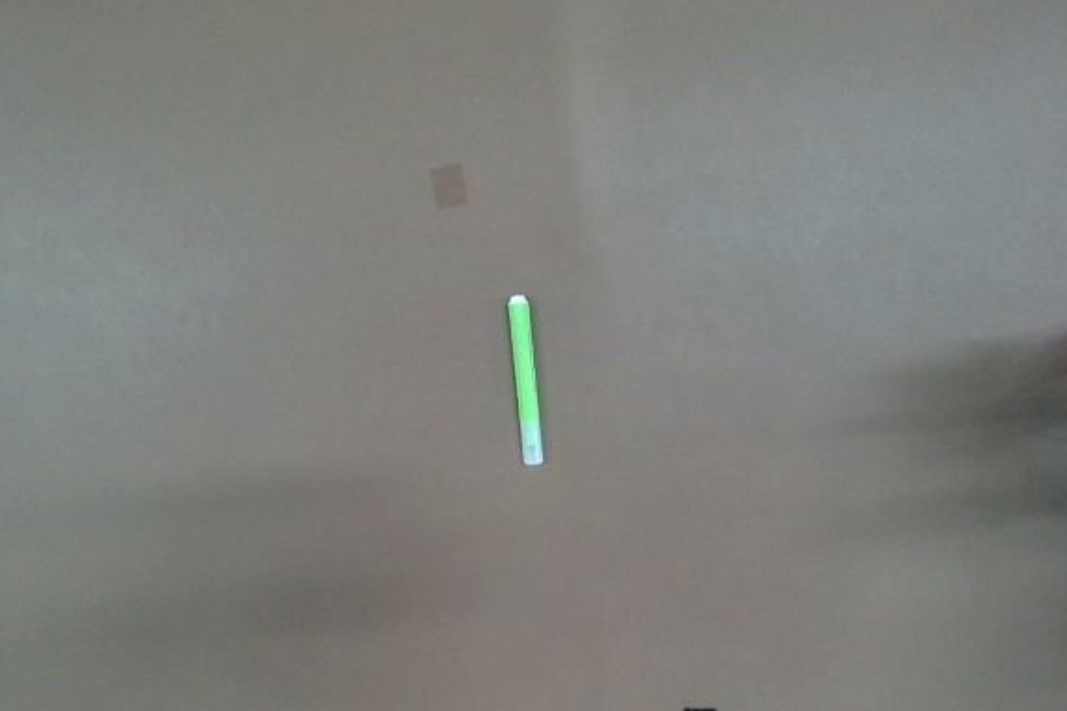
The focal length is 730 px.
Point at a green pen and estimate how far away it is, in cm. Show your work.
Position in the image: (517, 306)
Endpoints: (517, 295), (533, 466)
Size in the image = √((533 - 517)² + (466 - 295)²) = 172 px
True size ≈ 13.5 cm
Depth = focal length × true size / size in the image = 730 × 13.5 / 172 = 57.3 cm
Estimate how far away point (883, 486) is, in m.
0.585
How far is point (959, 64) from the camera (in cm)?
52.9
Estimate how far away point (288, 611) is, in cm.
60.7
